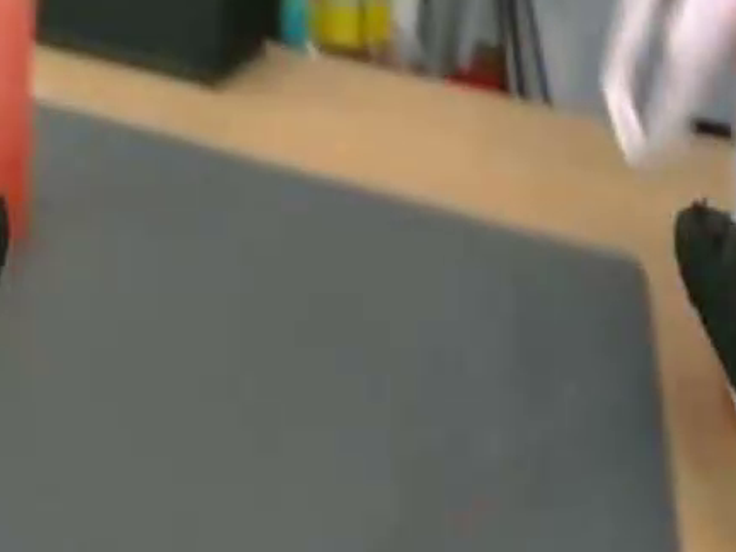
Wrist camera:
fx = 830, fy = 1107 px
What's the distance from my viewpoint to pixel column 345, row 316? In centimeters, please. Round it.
48
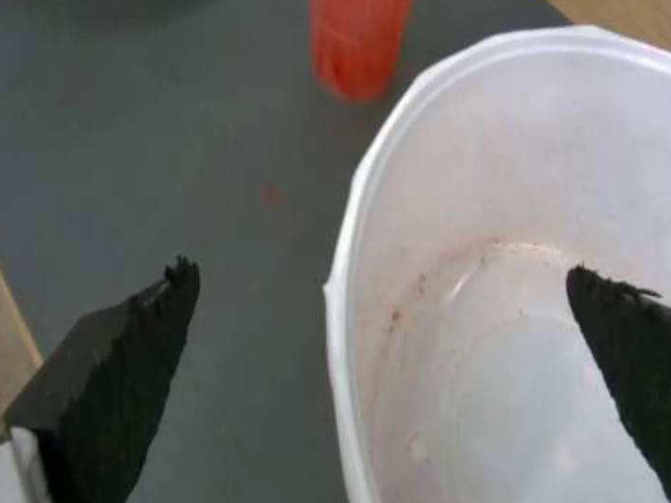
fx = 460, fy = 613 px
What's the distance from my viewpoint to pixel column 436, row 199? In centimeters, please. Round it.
22
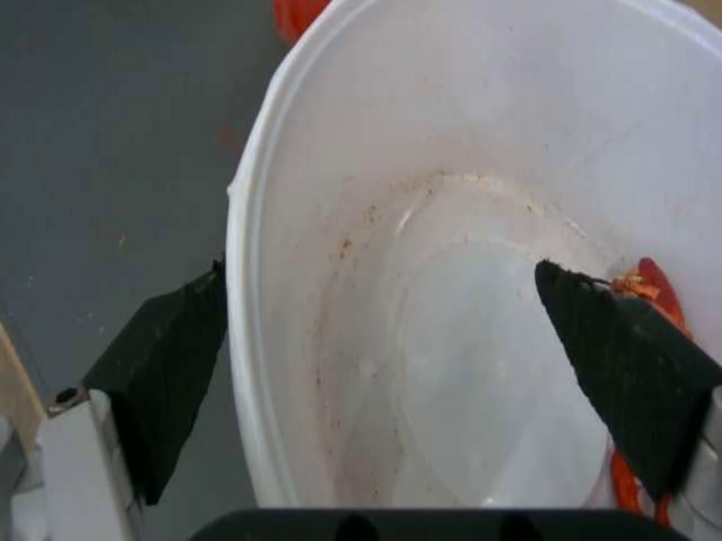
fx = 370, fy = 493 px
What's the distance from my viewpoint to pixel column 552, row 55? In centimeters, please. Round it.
18
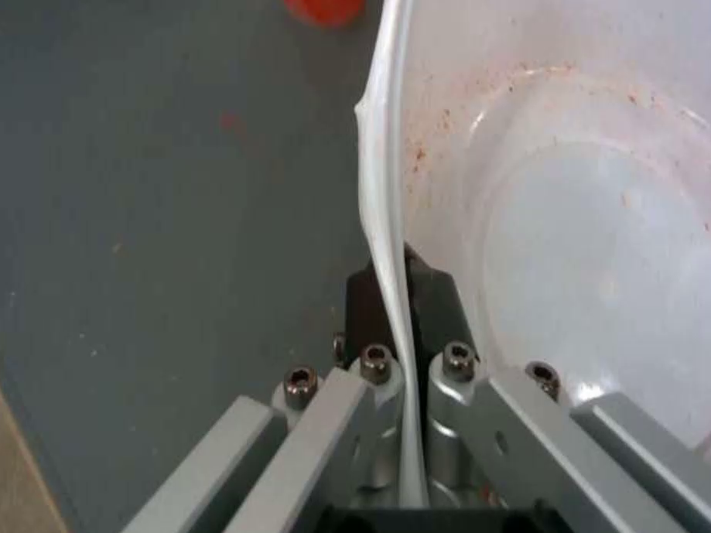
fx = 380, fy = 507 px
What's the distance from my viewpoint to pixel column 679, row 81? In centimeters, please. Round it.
17
